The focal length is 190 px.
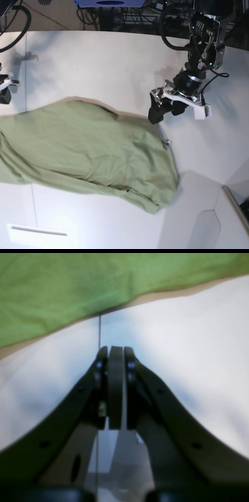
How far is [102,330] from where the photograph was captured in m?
0.17

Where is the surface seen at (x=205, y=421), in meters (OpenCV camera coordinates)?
(0.064, 0.035, 0.151)

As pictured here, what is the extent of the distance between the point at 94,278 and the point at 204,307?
9.7 centimetres

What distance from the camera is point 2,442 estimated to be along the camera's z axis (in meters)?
0.19

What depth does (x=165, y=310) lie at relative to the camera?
16.1 centimetres

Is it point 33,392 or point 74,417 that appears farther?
point 33,392

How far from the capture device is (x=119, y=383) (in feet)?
0.32

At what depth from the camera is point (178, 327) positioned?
0.16 meters

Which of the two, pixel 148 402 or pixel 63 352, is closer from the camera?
pixel 148 402

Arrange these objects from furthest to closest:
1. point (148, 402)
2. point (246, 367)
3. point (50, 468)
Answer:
point (246, 367)
point (148, 402)
point (50, 468)

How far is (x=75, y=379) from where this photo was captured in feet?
0.58

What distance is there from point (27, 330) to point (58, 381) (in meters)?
0.06

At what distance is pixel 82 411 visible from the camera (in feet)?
0.24

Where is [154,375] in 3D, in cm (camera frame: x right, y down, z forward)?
(1.5, -0.1, 9.6)

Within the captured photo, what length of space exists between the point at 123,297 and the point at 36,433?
138 mm

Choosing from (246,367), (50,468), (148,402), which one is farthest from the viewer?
(246,367)

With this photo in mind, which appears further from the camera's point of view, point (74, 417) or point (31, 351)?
point (31, 351)

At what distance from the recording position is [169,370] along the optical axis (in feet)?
0.52

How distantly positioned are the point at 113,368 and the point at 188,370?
8.2 centimetres

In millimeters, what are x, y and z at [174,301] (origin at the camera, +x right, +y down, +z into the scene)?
(42, -64, 160)

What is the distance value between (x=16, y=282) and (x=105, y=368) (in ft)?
0.48

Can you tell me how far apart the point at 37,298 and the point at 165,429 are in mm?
177

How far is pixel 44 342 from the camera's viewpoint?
0.609ft
